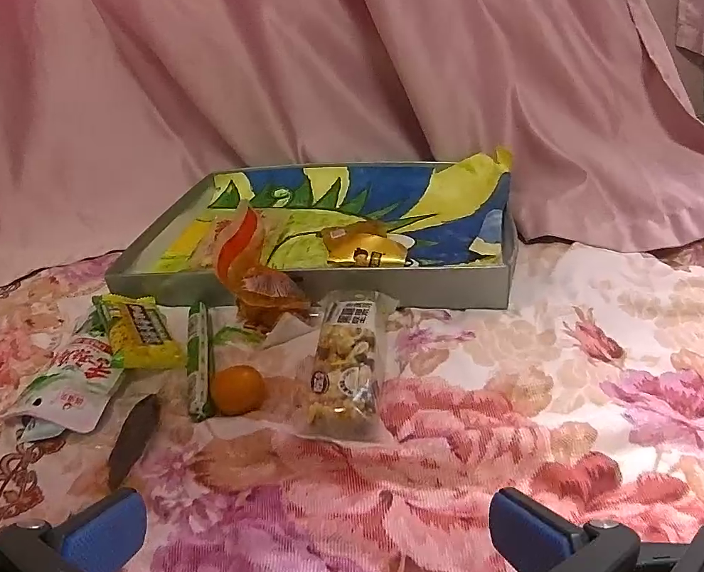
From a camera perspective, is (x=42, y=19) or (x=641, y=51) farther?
(x=42, y=19)

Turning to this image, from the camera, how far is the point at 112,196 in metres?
0.641

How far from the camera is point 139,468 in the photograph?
0.279m

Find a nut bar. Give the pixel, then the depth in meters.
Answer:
(344,376), 0.295 meters

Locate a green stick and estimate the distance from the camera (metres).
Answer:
(198,366), 0.345 metres

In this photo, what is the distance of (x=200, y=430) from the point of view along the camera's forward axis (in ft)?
0.994

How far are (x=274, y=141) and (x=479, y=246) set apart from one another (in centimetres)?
29.8

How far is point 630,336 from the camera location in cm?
33.9

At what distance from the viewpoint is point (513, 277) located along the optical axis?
40.9cm

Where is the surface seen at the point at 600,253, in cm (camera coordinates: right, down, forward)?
(21.7, -3.4, 43.0)

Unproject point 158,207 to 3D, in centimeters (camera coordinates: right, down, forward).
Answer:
(-24.2, -10.5, 64.1)

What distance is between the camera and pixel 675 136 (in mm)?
495

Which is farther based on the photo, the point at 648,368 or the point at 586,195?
the point at 586,195

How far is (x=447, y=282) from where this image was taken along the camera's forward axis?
0.380 metres

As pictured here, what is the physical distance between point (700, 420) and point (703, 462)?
0.038 metres

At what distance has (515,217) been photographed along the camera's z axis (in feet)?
1.585

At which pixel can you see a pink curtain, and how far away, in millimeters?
(205, 31), 545 millimeters

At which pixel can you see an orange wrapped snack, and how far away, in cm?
(266, 294), 36.2 cm

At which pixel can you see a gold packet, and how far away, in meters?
[365, 245], 0.448 meters

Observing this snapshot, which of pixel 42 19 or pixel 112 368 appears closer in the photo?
pixel 112 368

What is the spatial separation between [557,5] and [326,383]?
0.521 m

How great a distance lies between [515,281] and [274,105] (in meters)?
0.362

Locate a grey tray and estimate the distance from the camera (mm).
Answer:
(312, 289), 403 mm
